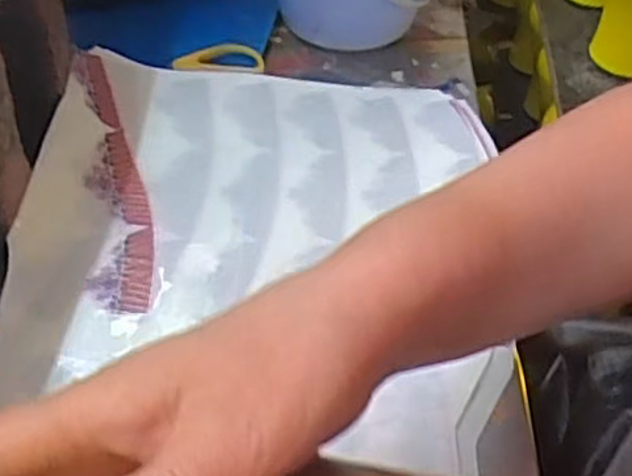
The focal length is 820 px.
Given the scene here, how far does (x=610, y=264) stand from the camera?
324mm

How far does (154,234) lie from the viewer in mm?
474

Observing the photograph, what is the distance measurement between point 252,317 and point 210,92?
0.343 meters

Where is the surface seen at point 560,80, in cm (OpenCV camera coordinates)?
(22.2, -14.3, 72.3)

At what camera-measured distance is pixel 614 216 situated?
31.7 cm

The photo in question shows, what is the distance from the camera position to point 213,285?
445 millimetres

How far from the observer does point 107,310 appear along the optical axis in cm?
43.5

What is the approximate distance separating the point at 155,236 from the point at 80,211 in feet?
0.148

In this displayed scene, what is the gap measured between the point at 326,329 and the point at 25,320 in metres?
0.241

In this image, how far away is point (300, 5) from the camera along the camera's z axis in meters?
0.595

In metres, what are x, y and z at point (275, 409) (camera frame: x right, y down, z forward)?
(-0.011, 0.046, 0.222)

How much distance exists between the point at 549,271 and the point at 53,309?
0.258 metres

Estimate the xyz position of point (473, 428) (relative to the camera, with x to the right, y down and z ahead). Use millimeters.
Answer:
(75, 90, 387)

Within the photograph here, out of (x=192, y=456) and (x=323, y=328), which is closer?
(x=192, y=456)

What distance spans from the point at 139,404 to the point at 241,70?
0.382 meters

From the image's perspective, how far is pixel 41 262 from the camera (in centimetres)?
44.8

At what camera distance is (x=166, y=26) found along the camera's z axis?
67.6cm

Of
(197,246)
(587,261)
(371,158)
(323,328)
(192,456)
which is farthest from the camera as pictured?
(371,158)

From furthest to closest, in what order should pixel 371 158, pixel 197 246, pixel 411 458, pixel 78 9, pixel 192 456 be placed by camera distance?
1. pixel 78 9
2. pixel 371 158
3. pixel 197 246
4. pixel 411 458
5. pixel 192 456

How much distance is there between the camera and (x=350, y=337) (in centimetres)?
23.7

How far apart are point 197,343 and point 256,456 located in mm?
39

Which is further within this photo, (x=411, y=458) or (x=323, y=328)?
(x=411, y=458)

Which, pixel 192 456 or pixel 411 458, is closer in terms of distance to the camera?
pixel 192 456
